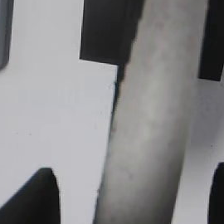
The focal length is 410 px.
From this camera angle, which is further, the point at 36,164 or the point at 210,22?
the point at 36,164

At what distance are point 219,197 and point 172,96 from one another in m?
0.04

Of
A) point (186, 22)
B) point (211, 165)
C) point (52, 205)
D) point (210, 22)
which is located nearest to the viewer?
point (186, 22)

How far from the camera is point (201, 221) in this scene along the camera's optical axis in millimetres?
272

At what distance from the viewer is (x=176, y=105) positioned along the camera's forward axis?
0.268 ft

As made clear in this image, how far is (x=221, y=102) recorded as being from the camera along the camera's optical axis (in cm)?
23.0

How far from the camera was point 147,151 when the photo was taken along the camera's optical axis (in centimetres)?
8.3

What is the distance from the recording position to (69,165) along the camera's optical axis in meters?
0.26

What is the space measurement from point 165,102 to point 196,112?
0.522 ft

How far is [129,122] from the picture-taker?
0.08 m

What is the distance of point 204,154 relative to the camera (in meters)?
0.25

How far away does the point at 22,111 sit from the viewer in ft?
0.81

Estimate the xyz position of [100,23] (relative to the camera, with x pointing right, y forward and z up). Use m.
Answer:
(-0.006, 0.215, 0.046)

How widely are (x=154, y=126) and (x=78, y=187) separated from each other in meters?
0.20

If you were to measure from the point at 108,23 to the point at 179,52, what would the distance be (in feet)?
0.46

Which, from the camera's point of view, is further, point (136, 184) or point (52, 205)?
point (52, 205)

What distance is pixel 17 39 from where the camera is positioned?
8.97 inches

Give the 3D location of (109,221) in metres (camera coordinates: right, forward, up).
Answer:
(-0.001, 0.090, -0.024)

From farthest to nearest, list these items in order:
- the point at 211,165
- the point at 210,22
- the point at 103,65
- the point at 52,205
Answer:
1. the point at 211,165
2. the point at 103,65
3. the point at 210,22
4. the point at 52,205

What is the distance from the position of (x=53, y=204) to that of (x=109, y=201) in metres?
0.03

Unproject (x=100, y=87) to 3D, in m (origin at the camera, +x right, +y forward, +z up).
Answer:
(-0.006, 0.235, 0.014)

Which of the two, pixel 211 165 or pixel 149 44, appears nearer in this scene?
pixel 149 44

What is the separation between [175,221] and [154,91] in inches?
8.33
